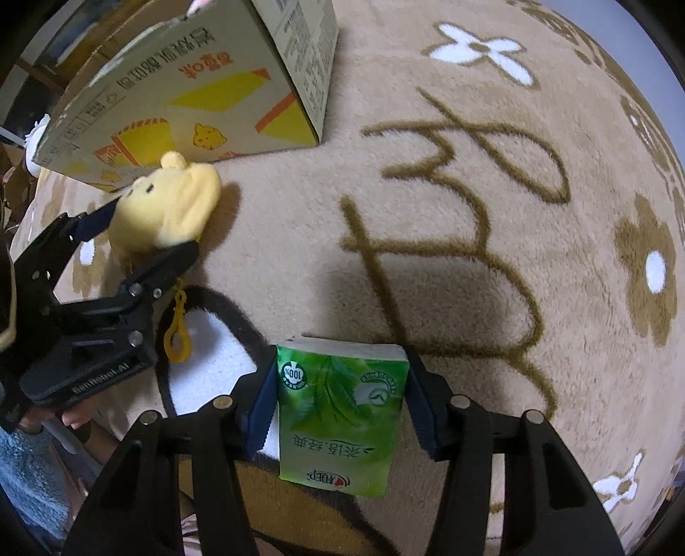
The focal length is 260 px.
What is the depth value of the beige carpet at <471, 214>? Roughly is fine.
5 in
